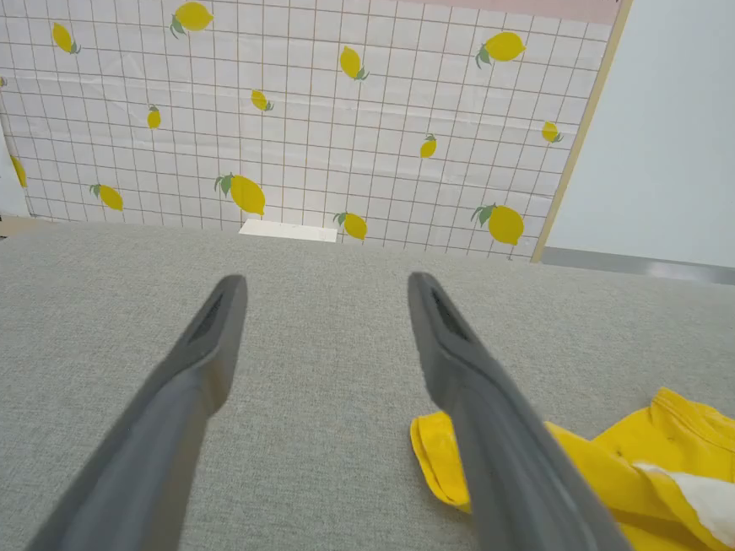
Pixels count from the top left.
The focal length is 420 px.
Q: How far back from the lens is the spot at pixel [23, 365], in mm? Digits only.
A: 232
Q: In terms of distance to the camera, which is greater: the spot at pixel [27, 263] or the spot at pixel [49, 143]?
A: spot at pixel [49, 143]
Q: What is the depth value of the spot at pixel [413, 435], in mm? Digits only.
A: 231
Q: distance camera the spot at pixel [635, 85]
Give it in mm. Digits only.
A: 974
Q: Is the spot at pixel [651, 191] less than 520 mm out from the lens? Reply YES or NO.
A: NO
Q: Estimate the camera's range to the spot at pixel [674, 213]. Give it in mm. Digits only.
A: 1142
